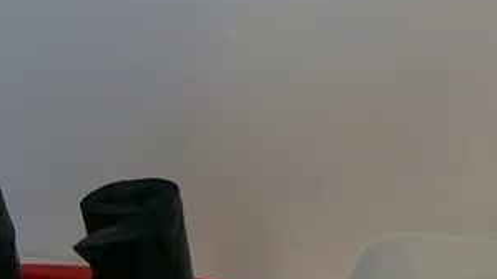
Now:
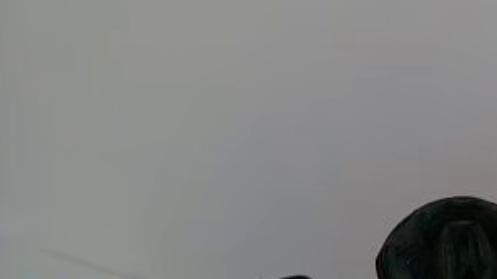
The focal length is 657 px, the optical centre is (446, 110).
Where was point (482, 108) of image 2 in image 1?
out of view
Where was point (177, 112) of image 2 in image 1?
out of view
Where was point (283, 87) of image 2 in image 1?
out of view
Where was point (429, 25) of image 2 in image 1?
out of view
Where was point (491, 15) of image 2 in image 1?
out of view
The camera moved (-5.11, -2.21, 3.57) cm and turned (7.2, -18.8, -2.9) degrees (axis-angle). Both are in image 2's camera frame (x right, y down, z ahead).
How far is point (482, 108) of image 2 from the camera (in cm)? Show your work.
Match in image 1: out of view, so can't triangulate
Depth by eye: about 45.3 cm
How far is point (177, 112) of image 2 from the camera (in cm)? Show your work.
Match in image 1: out of view, so can't triangulate
Depth by eye: about 59.0 cm
